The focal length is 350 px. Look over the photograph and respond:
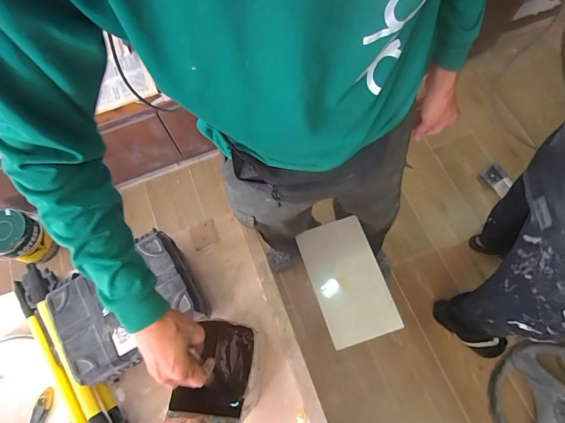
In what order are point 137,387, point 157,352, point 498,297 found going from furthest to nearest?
point 498,297
point 137,387
point 157,352

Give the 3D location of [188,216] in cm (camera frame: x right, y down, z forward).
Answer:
(-39.3, 2.3, 144.6)

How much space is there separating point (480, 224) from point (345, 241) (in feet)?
2.161

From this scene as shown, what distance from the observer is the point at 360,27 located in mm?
310

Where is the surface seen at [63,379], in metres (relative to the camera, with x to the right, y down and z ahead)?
(-0.429, 0.331, 0.668)

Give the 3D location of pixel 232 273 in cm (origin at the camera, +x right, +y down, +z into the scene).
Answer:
(-11.8, 14.7, 81.7)

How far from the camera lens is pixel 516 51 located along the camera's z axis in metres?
1.720

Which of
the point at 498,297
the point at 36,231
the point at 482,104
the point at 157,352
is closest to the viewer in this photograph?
the point at 157,352

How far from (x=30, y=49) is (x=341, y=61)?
0.840 ft

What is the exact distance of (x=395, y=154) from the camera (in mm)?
665

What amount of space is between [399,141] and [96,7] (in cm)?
53.3

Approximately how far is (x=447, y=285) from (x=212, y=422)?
1.099 m

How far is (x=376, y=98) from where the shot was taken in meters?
0.427

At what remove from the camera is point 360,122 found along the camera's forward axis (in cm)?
44.7

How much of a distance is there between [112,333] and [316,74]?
23.35 inches

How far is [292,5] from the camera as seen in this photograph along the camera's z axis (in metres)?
0.256

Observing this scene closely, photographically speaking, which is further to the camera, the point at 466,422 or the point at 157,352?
the point at 466,422

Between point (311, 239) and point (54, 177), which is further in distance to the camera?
point (311, 239)

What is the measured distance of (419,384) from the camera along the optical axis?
1210 mm

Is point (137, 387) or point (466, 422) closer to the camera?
point (137, 387)

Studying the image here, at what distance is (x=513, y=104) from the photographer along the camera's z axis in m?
1.705

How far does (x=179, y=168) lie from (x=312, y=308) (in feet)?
2.673

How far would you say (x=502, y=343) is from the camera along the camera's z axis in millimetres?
1232
